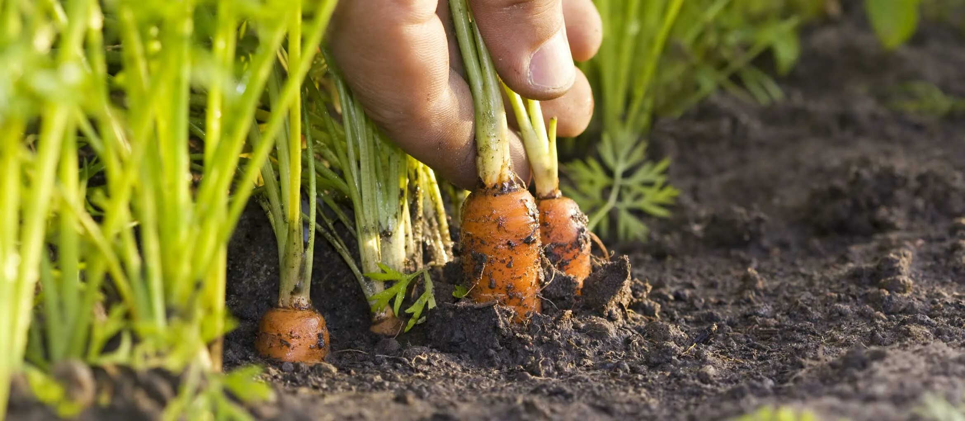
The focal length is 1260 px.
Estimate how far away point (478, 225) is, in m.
0.41
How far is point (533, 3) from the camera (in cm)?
40.2
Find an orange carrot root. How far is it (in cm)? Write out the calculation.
Position in the image: (502, 249)
Edges: (492, 188), (515, 320)
Size in pixels = sqrt((515 - 492)^2 + (320 - 188)^2) = 134 px
Actual size: about 4.4 cm
Distance from the camera = focal length * actual size / size in pixels = 1260 * 4.4 / 134 = 41.4 cm
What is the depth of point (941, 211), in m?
0.53
